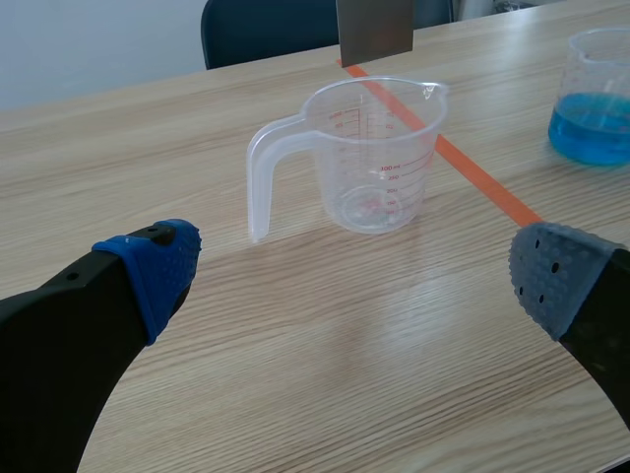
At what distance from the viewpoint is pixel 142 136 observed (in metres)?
0.436

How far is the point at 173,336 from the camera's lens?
9.45 inches

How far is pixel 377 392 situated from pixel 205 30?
652mm

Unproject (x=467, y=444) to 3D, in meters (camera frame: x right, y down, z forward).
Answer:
(0.071, 0.096, 0.183)

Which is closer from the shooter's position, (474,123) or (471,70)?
(474,123)

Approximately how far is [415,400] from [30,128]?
541 millimetres

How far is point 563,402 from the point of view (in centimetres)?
19.3

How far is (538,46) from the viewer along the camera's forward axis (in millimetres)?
542

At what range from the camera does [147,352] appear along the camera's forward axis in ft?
0.766

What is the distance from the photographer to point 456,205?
0.308 metres

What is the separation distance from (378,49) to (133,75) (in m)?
0.888

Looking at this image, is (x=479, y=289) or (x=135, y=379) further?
(x=479, y=289)

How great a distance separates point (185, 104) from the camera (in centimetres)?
48.9

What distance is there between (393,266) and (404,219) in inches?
1.41

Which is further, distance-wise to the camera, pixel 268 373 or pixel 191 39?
pixel 191 39

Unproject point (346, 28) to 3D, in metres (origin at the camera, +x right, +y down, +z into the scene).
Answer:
(0.015, -0.117, 0.208)

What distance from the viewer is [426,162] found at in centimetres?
25.0

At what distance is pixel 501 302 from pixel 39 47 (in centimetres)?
96.1

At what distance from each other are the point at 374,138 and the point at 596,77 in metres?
0.167

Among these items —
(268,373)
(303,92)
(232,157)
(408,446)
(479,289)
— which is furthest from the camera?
(303,92)

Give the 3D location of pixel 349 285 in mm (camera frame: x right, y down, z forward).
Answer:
(21, 28, 258)

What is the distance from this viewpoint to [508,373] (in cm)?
20.6

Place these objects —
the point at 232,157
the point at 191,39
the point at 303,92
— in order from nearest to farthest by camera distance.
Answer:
the point at 232,157
the point at 303,92
the point at 191,39
